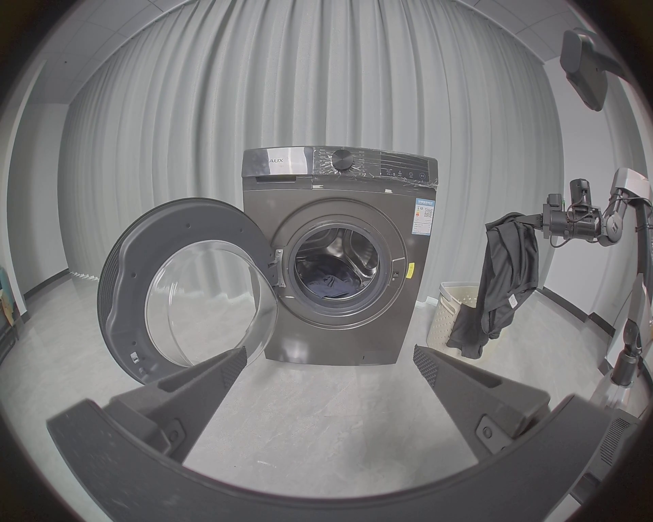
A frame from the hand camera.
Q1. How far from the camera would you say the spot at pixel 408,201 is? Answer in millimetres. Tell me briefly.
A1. Somewhere near 476 mm.

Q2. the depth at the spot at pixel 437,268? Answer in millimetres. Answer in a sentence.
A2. I'd estimate 1155 mm.

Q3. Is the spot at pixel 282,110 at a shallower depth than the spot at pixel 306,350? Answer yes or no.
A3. No.

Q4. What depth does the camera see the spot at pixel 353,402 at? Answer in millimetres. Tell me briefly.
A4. Somewhere near 554 mm.

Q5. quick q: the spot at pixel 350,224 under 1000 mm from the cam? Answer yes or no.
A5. Yes.

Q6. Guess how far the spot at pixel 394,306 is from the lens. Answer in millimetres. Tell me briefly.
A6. Somewhere near 598 mm.

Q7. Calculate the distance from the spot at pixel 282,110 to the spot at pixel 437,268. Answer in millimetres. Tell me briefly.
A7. Estimated: 1439 mm.

